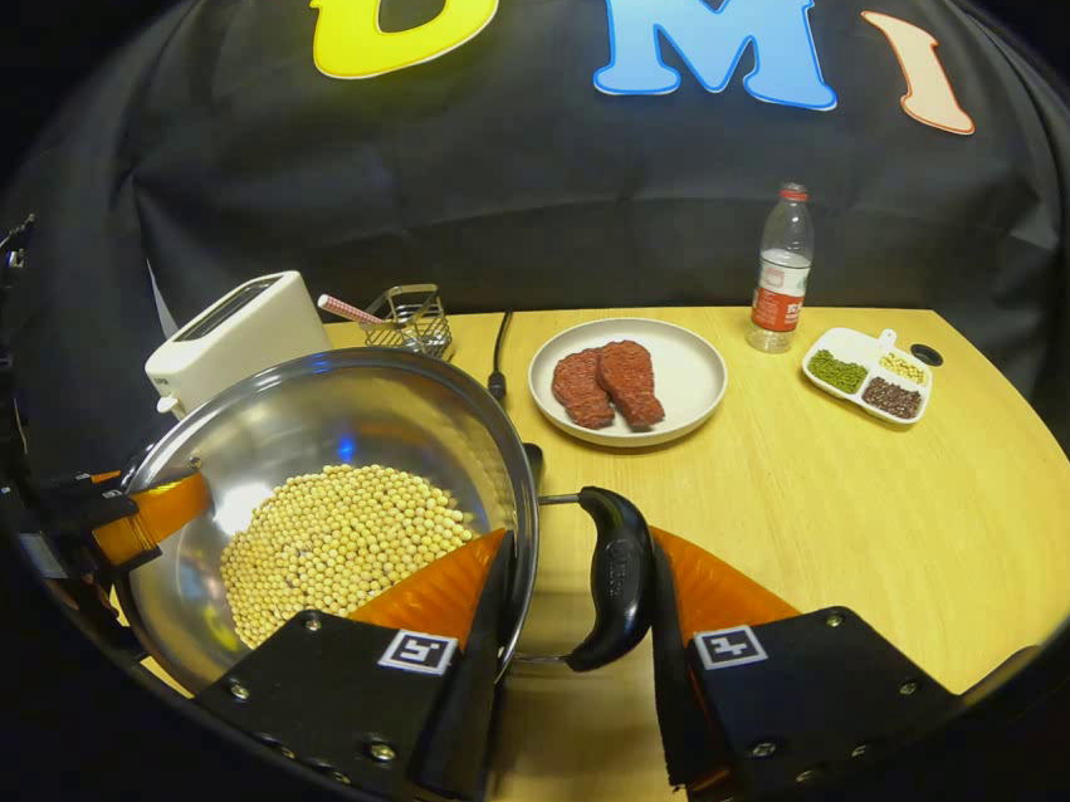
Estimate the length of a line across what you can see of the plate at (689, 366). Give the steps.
Physical size: about 20.4 cm
Edges: (529, 382), (726, 382)
Size in pixels = 726 - 529 = 197 px
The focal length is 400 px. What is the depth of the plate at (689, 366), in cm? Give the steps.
Distance = focal length * physical size / size in pixels = 400 * 20.4 / 197 = 41.4 cm
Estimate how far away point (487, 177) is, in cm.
47.1
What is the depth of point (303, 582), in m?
0.154
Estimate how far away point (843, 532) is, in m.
0.242
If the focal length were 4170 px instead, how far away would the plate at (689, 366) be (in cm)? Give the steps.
Distance = focal length * physical size / size in pixels = 4170 * 20.4 / 197 = 431.8 cm
